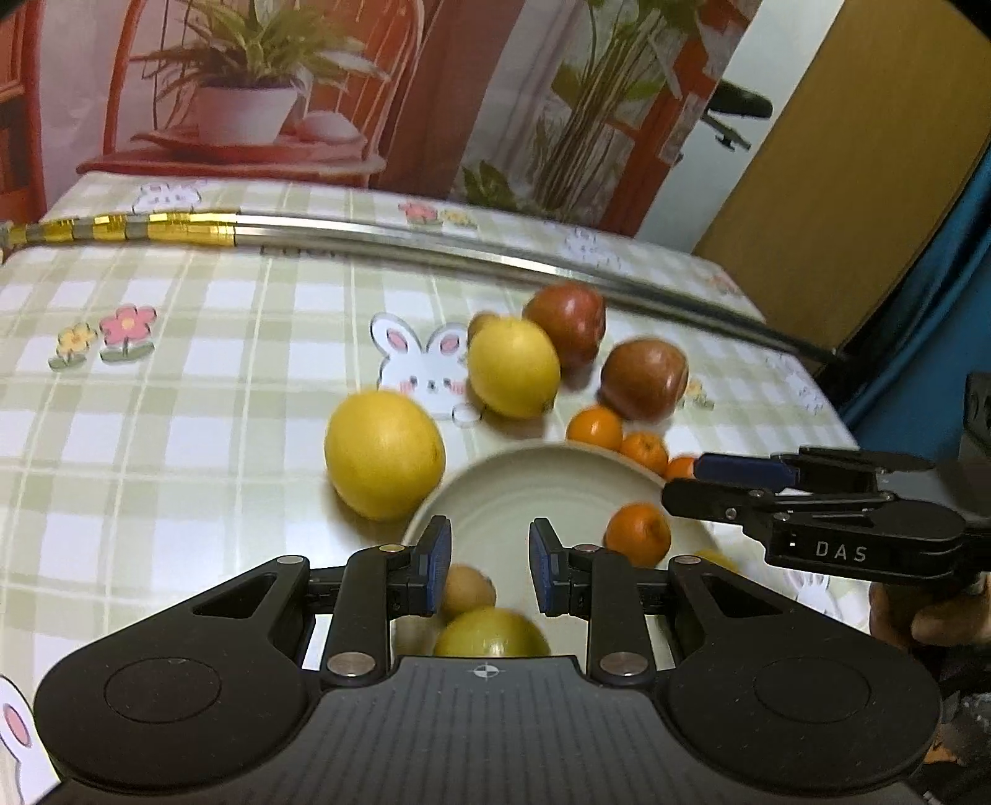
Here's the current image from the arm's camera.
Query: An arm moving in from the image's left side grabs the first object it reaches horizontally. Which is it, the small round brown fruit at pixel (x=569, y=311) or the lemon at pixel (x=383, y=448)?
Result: the lemon
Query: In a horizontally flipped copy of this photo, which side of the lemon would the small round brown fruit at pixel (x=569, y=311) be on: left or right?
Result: left
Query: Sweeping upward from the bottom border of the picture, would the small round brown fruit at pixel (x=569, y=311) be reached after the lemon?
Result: yes
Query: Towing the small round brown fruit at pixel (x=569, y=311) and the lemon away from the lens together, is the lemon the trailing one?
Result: yes
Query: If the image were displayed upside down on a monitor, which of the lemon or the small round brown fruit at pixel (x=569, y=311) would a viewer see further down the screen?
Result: the small round brown fruit
